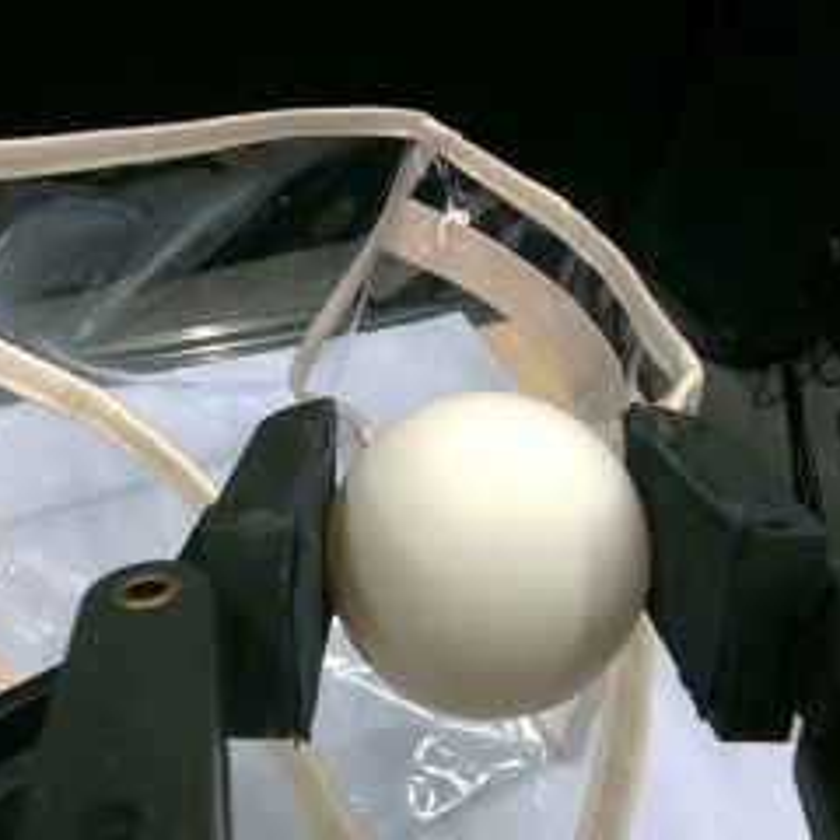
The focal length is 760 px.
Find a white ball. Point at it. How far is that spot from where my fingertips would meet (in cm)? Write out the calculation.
Where the fingertips would meet: pixel (478, 463), depth ~ 11.2 cm
White ball: pixel (488, 568), depth ~ 8.3 cm
Forward = object depth - fingertip depth = 8.3 - 11.2 = -2.9 cm
Right of the fingertips ~ -0.1 cm
Down from the fingertips ~ 1.0 cm
Straight-line distance = sqrt(forward**2 + right**2 + down**2) = sqrt((-2.9)**2 + (-0.1)**2 + 1.0**2) = 3.1 cm
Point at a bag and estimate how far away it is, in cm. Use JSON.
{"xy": [36, 309], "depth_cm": 26.9}
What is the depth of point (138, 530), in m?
0.368
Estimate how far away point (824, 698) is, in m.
0.069
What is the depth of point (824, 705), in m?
0.069
